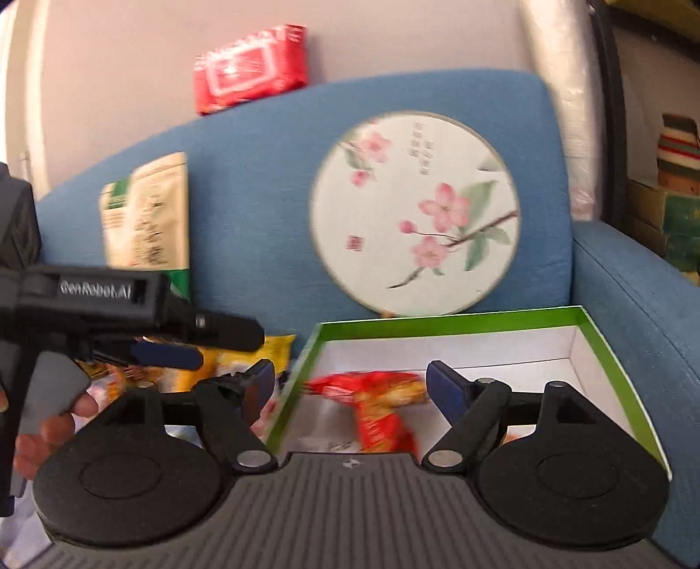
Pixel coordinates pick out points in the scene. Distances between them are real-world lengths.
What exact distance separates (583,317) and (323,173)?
29.1 cm

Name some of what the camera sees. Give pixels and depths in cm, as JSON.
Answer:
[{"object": "red wipes pack", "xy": [250, 66], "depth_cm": 33.1}, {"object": "round fan", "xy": [416, 210], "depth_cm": 29.0}, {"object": "green-rimmed white box", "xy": [460, 317], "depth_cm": 30.1}]

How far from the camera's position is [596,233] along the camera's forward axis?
28.2 centimetres

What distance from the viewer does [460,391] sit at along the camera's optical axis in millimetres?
98

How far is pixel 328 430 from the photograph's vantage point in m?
0.258

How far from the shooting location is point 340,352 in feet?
1.114

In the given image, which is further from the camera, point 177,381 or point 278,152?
point 278,152

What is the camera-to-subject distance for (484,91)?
0.285 m

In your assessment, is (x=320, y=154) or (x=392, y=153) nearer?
(x=392, y=153)

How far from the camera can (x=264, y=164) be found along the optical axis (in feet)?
1.144

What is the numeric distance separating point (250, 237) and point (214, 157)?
0.122 metres

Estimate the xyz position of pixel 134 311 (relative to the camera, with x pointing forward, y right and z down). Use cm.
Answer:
(10.1, -8.1, 0.8)

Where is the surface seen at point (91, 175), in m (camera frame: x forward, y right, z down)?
(0.439, -0.489, -0.213)

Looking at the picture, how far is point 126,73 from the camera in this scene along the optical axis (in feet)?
1.335

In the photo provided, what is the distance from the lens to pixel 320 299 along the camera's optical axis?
355 mm

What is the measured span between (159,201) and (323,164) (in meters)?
0.212

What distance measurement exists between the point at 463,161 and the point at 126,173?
49.2 cm

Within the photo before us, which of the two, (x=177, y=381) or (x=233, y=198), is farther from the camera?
(x=233, y=198)
